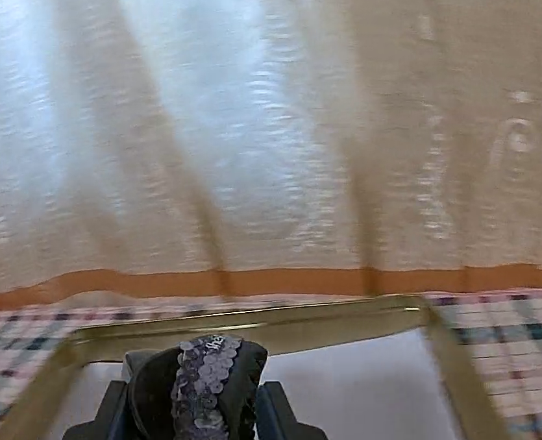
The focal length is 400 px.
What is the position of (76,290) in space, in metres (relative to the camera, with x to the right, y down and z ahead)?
(-0.246, 0.085, 0.457)

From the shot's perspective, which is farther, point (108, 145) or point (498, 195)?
point (108, 145)

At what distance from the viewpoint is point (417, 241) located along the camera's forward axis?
367 mm

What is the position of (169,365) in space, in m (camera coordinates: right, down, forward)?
(-0.030, 0.044, 0.112)

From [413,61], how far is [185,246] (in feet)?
0.931

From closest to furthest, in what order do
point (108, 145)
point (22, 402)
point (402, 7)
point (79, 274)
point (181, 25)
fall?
point (22, 402) → point (402, 7) → point (181, 25) → point (108, 145) → point (79, 274)

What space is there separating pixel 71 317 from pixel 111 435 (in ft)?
1.298

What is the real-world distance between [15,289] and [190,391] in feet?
1.523

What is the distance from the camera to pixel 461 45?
29.0 cm

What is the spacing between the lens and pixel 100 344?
29.7cm

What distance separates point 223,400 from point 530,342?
0.307 metres

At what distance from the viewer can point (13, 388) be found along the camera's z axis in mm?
290

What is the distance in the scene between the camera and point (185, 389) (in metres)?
0.104

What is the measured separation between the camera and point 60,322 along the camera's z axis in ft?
1.335

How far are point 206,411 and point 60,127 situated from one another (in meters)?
0.404

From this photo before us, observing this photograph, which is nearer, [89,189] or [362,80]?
[362,80]

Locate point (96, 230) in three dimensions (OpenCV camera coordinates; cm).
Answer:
(-19.8, 0.8, 42.7)

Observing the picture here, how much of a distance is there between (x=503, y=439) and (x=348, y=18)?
0.317 m

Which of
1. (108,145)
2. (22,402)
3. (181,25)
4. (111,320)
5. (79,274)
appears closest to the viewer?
(22,402)

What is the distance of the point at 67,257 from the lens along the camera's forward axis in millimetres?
452

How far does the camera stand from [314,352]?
0.298 meters

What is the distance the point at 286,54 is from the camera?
1.027 feet
